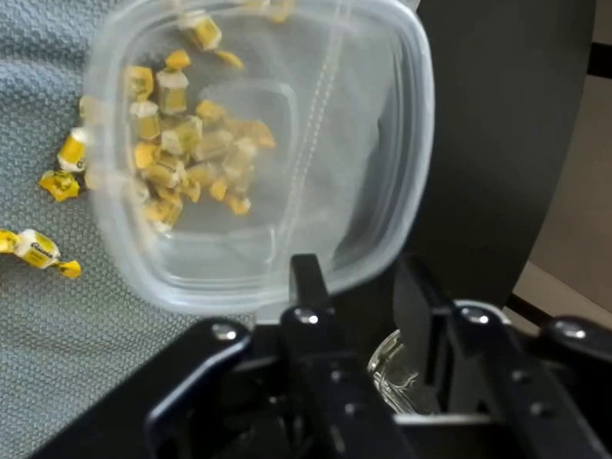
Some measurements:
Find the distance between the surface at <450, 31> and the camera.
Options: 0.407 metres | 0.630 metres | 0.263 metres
0.407 metres
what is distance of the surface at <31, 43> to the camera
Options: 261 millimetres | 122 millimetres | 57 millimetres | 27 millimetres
261 millimetres
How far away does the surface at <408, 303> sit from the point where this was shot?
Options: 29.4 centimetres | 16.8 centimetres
16.8 centimetres
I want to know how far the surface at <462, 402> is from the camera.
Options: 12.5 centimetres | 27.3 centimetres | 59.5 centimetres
12.5 centimetres
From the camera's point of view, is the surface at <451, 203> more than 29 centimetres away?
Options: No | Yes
Yes
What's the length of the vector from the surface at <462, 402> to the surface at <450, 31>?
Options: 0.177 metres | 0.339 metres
0.339 metres
